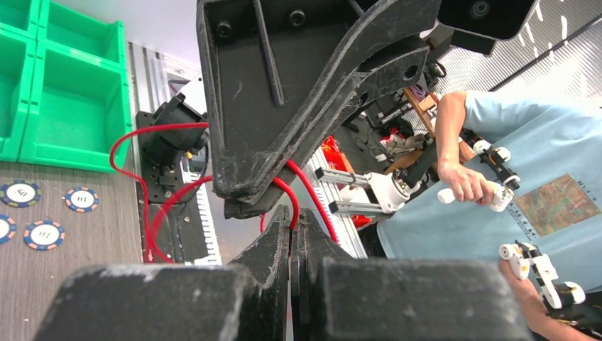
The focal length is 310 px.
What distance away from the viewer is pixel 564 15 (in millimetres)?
2924

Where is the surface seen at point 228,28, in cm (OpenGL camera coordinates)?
(-2.9, 5.8, -12.3)

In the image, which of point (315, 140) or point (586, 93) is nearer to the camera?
point (315, 140)

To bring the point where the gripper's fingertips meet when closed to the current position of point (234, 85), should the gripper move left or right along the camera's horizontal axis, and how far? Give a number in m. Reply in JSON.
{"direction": "left", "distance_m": 0.022}

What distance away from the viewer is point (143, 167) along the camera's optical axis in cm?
53.3

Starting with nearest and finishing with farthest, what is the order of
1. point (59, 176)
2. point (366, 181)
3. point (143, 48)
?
point (59, 176) → point (143, 48) → point (366, 181)

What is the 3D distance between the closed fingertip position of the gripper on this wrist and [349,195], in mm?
796

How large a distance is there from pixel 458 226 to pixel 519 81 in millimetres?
3124

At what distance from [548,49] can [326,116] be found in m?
3.933

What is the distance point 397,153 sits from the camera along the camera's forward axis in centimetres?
358.3

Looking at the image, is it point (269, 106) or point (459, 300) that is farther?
point (269, 106)

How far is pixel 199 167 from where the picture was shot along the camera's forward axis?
62.9 cm

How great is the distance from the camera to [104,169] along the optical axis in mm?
459

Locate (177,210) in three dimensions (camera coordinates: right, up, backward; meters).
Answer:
(-0.216, -0.069, -0.537)

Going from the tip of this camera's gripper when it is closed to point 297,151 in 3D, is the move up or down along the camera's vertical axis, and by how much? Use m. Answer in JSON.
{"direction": "up", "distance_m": 0.025}

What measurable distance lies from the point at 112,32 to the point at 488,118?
0.912 m

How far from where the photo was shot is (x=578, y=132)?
70.1cm

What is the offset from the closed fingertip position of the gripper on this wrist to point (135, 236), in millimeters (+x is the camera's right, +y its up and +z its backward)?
(-251, -82, -317)

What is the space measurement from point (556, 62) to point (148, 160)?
3777 millimetres

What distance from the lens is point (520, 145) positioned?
0.771m

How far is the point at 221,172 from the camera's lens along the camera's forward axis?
0.311ft

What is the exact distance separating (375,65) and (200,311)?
130 millimetres

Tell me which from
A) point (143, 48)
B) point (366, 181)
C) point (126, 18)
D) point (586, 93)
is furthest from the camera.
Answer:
point (586, 93)

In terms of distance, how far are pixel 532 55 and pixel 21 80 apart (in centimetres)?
393.6

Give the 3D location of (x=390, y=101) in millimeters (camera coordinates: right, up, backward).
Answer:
(1192, 930, -4107)

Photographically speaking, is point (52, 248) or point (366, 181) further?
point (366, 181)

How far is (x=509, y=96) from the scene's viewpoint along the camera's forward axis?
81.9 centimetres
